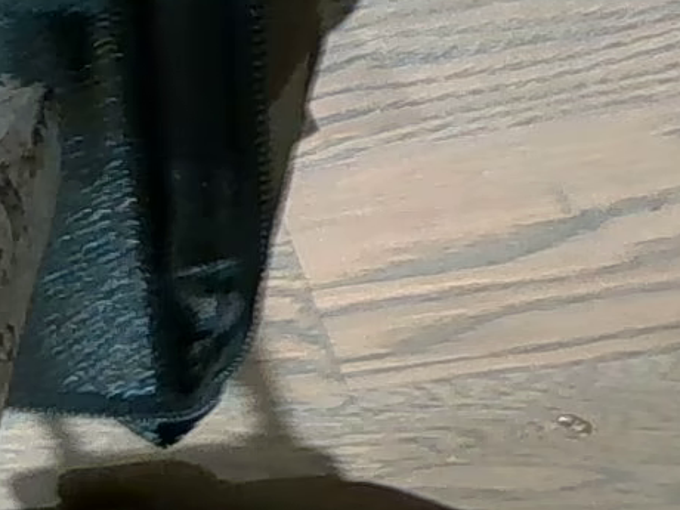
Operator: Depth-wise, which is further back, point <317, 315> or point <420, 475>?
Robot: point <420, 475>
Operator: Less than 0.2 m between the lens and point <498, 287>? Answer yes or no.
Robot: no
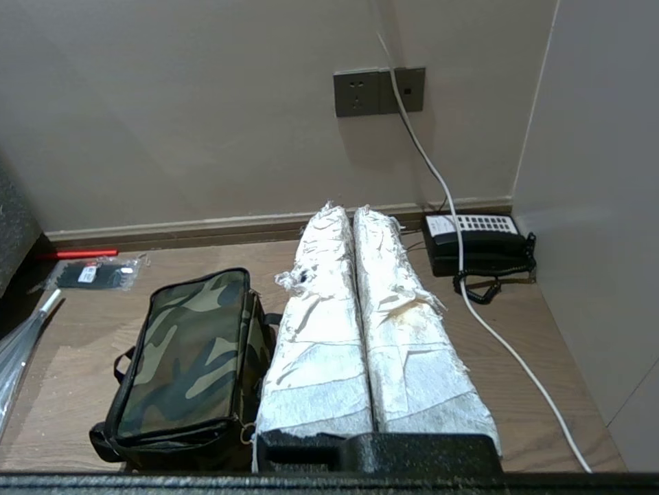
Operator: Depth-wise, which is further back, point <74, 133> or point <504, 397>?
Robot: point <74, 133>
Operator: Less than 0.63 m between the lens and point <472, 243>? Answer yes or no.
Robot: no
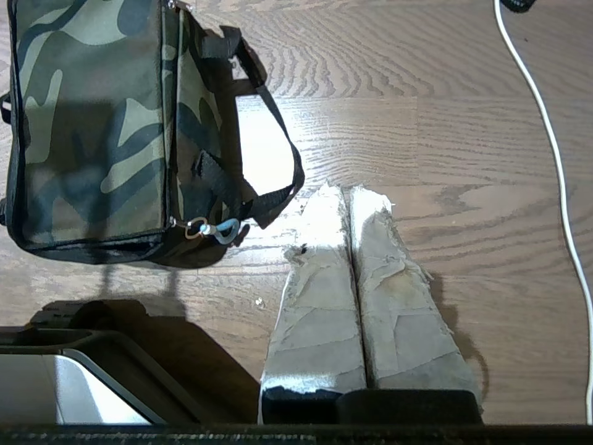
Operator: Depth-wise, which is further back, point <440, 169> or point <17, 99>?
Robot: point <440, 169>
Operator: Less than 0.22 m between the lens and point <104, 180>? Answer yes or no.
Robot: no
